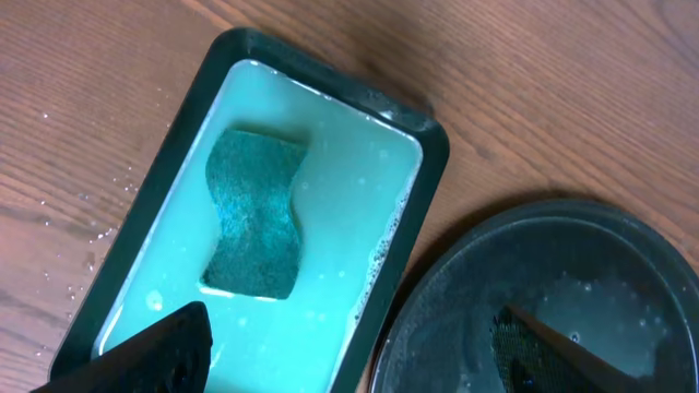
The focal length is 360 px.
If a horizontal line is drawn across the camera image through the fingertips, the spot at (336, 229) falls above it.
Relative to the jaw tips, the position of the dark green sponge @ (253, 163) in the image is higher.
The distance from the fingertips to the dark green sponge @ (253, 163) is 18.3 centimetres.
